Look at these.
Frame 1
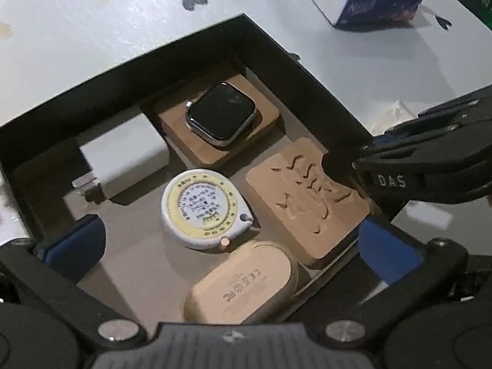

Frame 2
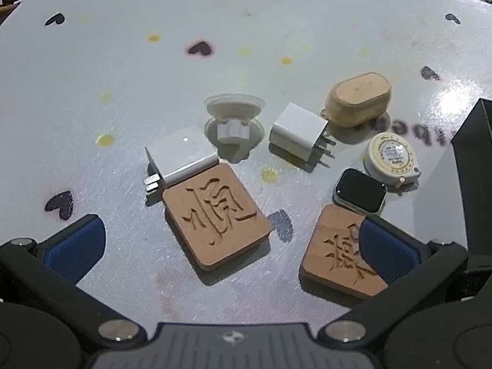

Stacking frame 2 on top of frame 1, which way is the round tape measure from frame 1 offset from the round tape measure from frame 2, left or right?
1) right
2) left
2)
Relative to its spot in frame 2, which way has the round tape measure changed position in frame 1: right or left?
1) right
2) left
2)
